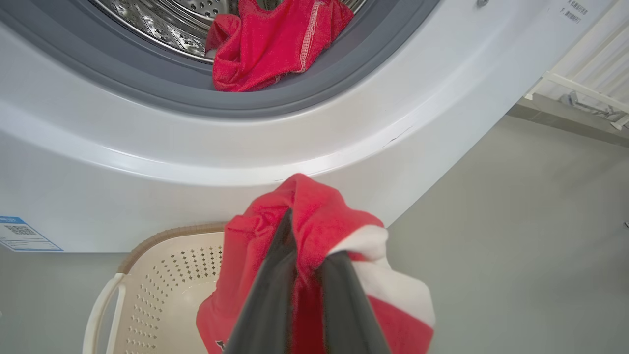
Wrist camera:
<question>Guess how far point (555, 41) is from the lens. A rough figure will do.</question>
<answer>I'd say 7 in.</answer>
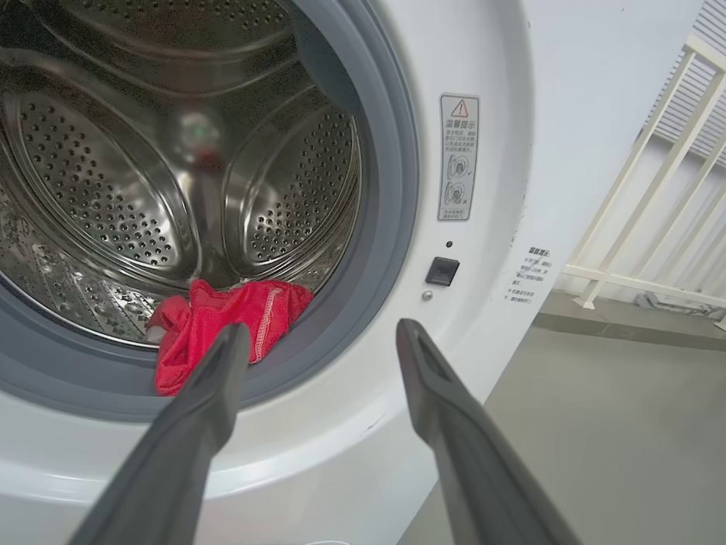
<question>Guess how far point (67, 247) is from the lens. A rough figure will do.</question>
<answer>I'd say 19 in.</answer>
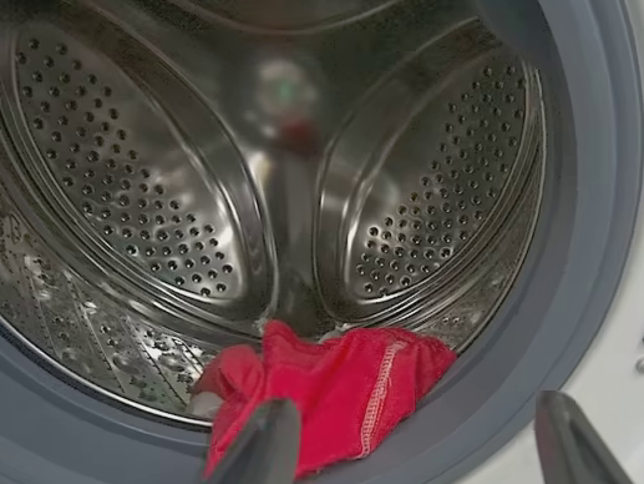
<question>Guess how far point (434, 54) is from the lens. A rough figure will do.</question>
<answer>I'd say 20 in.</answer>
